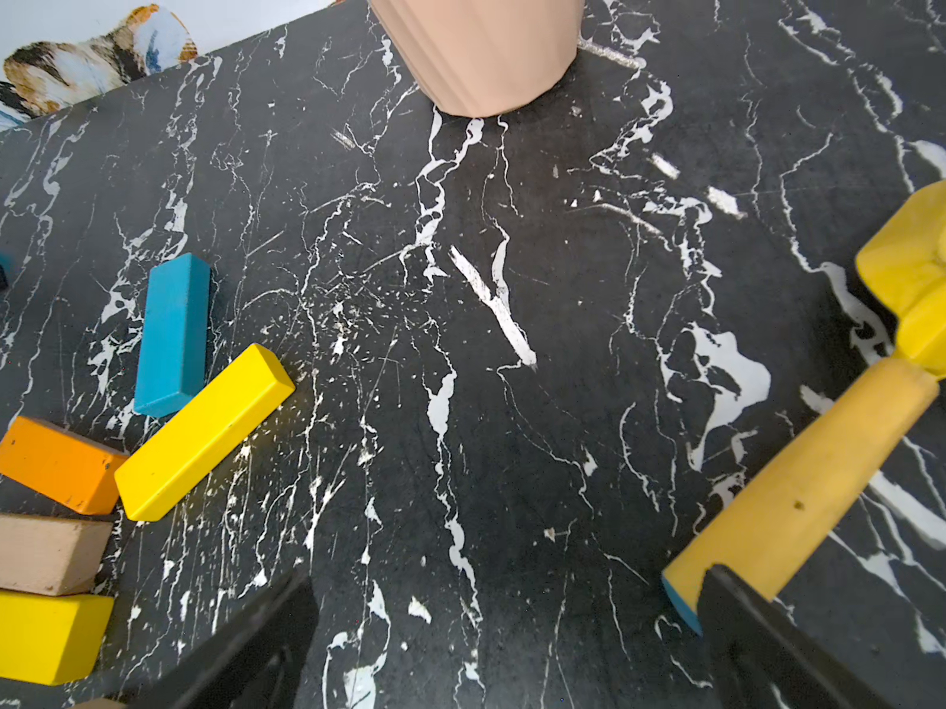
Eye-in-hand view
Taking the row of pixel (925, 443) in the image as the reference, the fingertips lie below it.
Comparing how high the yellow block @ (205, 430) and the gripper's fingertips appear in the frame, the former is higher.
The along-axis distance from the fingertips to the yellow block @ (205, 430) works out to 3.7 inches.
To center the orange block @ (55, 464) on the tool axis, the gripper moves 9.5 inches left and 2.1 inches down.
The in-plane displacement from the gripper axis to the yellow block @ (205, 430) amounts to 5.9 inches left and 1.1 inches down.
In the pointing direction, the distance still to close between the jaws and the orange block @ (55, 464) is 3.9 inches.
